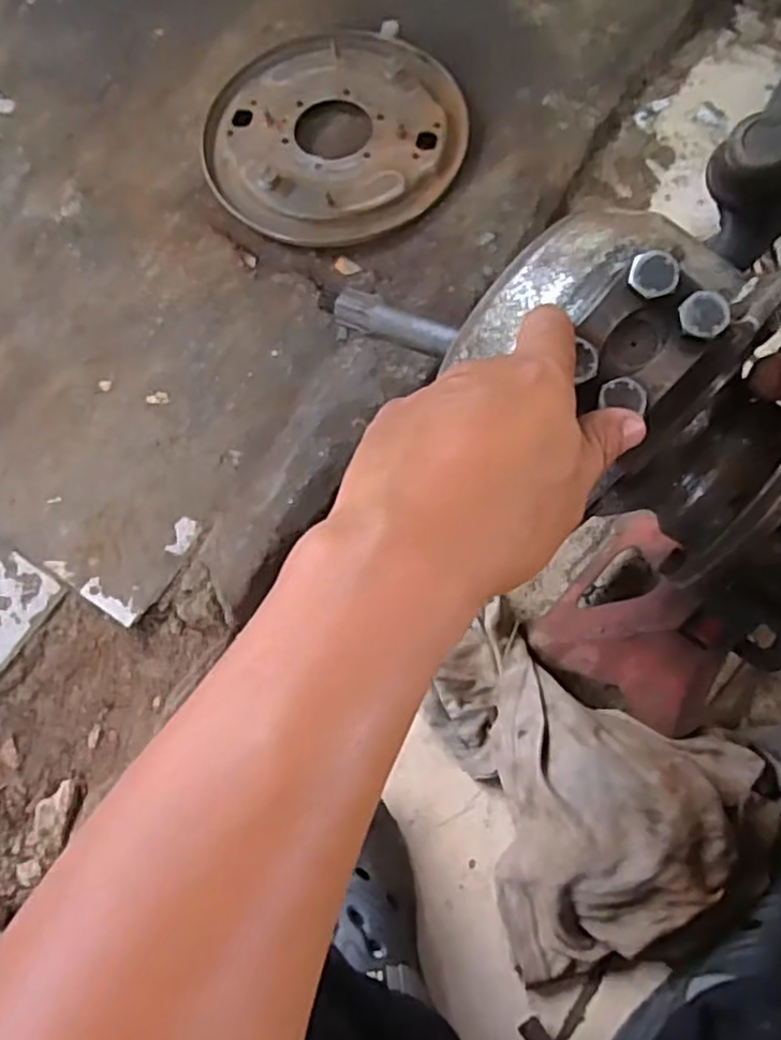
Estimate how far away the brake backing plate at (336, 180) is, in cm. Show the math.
Edges: (202, 136), (469, 136)
True span ≈ 31.0 cm
Span in pixels = 469 - 202 = 267 px
Focal length ≈ 690 px
Depth = focal length · true span / span in pixels = 690 · 31.0 / 267 = 80.1 cm
